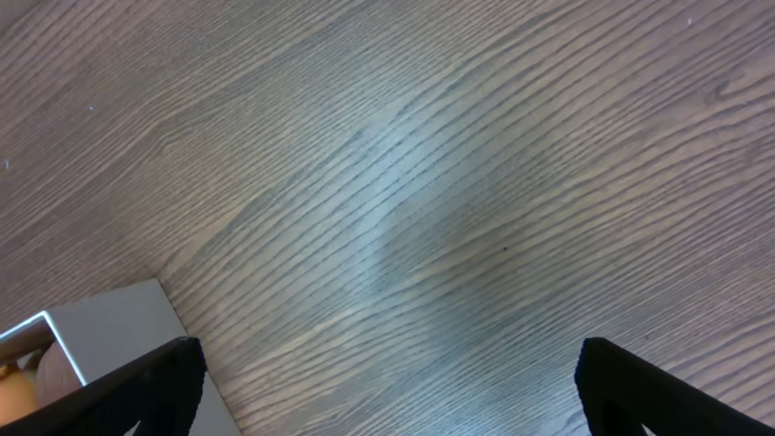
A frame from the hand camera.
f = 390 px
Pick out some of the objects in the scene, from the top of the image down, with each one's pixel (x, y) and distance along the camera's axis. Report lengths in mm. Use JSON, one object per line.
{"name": "gray box", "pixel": [99, 334], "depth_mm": 271}
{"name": "brown round object", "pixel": [57, 379], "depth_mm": 269}

